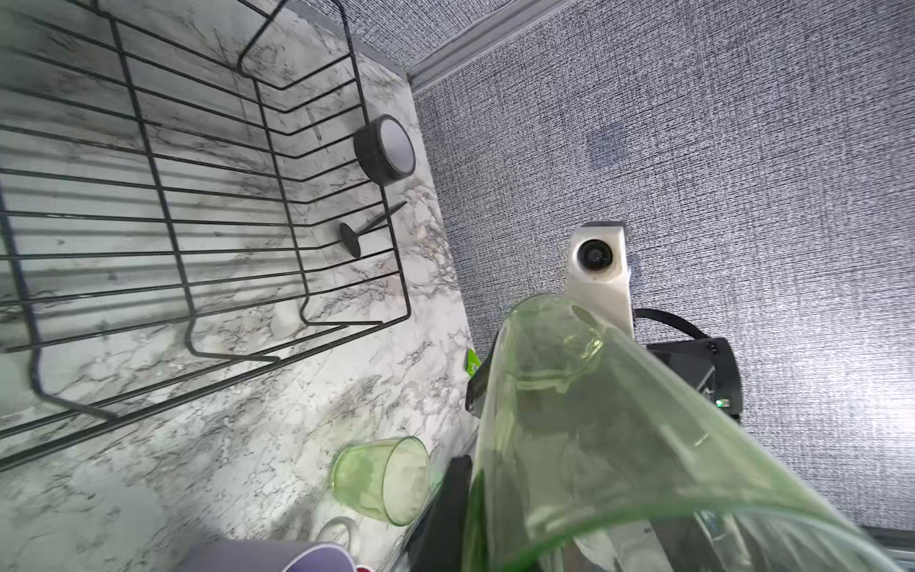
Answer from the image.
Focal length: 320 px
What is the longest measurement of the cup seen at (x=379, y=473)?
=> It's 10.9 centimetres long.
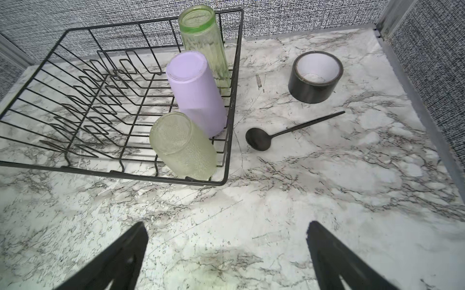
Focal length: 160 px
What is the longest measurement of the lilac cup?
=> It's 14.2 centimetres long.
